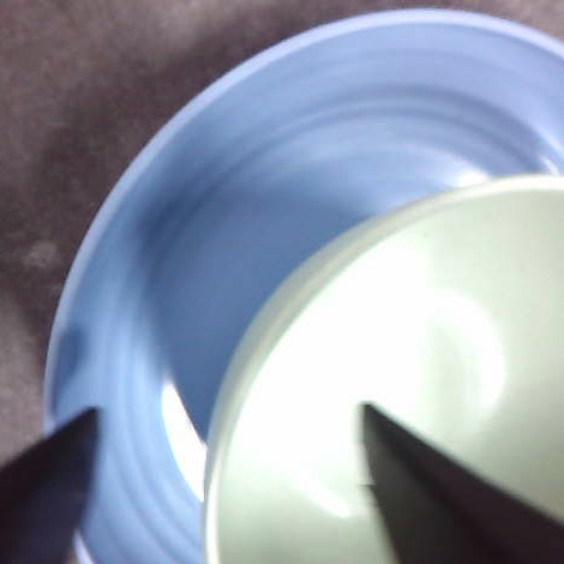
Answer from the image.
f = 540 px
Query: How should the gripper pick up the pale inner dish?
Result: Grip it gently by its rim and keep it level as you lift.
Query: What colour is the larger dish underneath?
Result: The larger dish underneath is blue.
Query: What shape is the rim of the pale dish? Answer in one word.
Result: Round
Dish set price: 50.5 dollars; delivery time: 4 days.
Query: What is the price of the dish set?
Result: The dish set costs 50.5 dollars.
Query: teleop check: sideways distance from claw to the plate at (201, 265)?
Result: Left: 1.0 cm
